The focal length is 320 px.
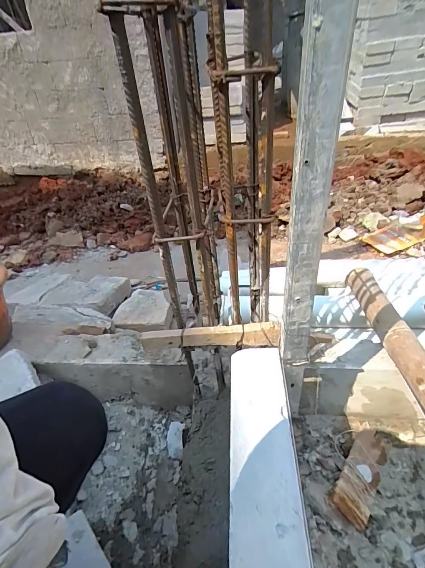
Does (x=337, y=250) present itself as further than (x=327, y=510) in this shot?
Yes

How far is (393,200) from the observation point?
1885 mm

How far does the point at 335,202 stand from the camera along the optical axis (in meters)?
1.93

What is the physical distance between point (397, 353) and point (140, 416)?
0.60 m

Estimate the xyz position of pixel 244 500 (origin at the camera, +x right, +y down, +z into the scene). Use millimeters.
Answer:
(34, 227, 340)

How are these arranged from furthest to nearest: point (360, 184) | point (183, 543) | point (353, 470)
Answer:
point (360, 184)
point (353, 470)
point (183, 543)

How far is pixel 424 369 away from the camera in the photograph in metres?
0.59

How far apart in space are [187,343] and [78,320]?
26.59 inches

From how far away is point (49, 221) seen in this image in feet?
7.14

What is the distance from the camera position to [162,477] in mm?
680

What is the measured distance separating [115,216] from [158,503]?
1.74 m

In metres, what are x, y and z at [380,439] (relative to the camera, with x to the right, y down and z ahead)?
(0.376, 0.346, 0.720)

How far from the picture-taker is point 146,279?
5.082ft

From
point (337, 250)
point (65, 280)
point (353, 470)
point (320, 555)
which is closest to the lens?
point (320, 555)

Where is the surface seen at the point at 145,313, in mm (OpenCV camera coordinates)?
(-242, 105, 1174)

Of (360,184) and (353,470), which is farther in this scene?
(360,184)

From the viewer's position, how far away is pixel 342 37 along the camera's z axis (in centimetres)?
25.9

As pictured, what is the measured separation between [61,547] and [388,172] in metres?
2.32

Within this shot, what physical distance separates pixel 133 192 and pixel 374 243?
5.032 feet

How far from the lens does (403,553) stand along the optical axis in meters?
0.60

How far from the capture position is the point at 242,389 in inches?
17.87

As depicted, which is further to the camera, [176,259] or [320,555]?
[176,259]

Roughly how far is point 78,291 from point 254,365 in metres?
0.99
